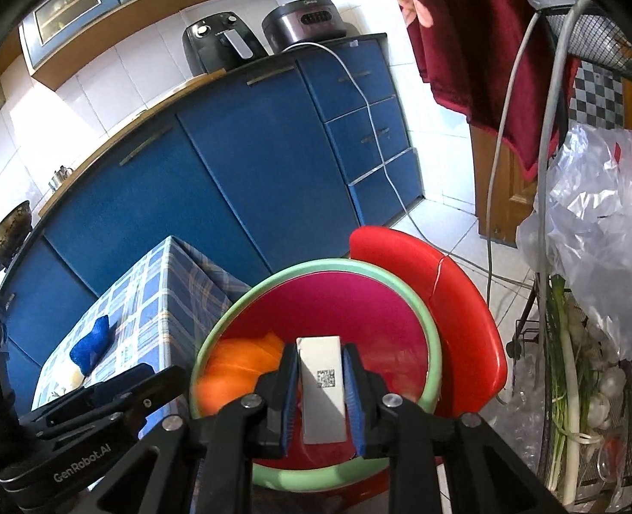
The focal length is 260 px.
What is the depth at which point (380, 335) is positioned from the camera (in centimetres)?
31.9

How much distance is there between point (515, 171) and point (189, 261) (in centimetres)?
87.6

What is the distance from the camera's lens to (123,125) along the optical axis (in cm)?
77.3

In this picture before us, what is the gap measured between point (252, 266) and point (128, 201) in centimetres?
42.8

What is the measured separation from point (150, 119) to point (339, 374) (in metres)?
0.684

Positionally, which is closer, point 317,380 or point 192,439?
point 192,439

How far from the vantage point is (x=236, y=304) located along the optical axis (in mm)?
302

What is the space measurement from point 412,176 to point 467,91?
0.653 metres

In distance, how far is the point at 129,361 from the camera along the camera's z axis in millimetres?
216

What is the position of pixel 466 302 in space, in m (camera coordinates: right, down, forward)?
(0.139, 0.039, 0.212)

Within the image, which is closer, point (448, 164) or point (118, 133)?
point (118, 133)

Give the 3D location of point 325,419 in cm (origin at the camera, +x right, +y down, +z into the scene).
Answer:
(0.4, 6.8, 9.6)

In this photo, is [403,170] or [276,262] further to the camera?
[403,170]

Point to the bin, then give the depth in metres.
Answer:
[435, 342], 0.196 metres

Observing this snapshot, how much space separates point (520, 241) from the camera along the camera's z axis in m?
0.264

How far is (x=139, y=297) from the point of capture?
0.308 meters

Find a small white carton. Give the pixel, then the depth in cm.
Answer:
[321,386], 10.1 cm

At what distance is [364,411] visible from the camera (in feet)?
0.226

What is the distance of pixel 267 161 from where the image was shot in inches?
27.91
